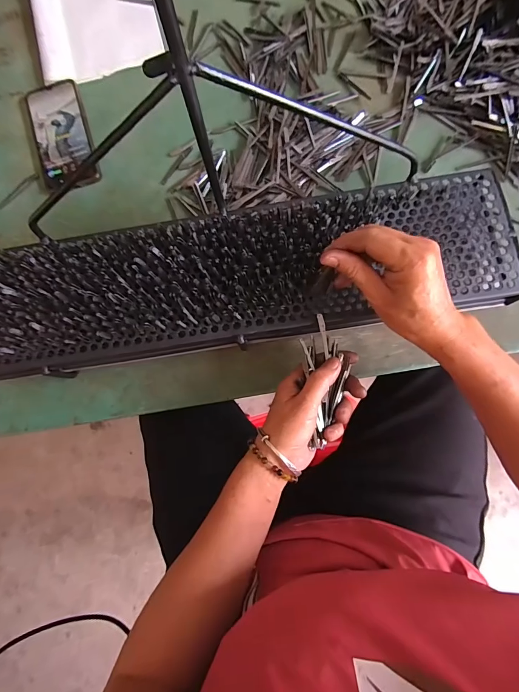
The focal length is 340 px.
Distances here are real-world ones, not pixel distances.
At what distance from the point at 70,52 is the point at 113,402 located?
50.8 centimetres

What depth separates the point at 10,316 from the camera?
354 millimetres

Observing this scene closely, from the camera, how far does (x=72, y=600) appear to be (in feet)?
3.231

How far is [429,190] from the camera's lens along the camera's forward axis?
0.369 metres

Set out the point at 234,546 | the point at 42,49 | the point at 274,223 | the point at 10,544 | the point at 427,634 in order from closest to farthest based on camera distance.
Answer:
the point at 427,634 → the point at 234,546 → the point at 274,223 → the point at 42,49 → the point at 10,544

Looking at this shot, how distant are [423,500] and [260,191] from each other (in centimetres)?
43.2

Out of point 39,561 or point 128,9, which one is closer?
point 128,9

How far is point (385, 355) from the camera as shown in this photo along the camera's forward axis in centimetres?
40.7

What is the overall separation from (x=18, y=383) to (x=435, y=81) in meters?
0.672

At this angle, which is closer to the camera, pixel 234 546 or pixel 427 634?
pixel 427 634

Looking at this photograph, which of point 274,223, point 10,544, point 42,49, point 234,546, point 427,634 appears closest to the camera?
point 427,634

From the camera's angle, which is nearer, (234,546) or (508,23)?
(234,546)

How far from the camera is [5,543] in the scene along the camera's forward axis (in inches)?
39.58

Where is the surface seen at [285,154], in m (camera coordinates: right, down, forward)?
(0.034, -0.250, 0.444)

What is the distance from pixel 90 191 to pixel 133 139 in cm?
9.4

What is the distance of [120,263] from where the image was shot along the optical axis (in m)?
0.354

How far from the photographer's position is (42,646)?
99.6cm

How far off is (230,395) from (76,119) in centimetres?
43.8

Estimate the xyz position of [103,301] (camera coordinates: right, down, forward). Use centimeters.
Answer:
(-16.1, -4.6, 35.1)

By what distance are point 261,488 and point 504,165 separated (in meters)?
0.489

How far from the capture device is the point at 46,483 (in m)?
1.000

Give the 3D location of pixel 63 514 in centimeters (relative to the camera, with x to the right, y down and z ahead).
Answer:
(-58.6, 50.4, 101.7)

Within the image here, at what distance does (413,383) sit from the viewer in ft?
1.561
